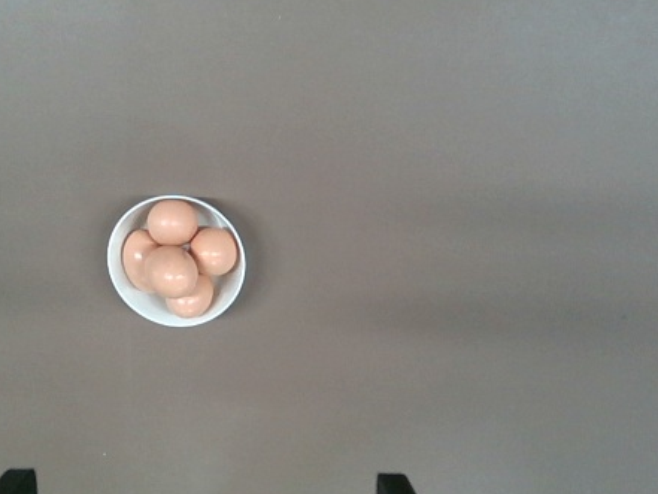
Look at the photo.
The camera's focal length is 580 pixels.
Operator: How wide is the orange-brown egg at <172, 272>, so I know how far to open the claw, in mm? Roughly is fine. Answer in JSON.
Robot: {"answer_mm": 45}
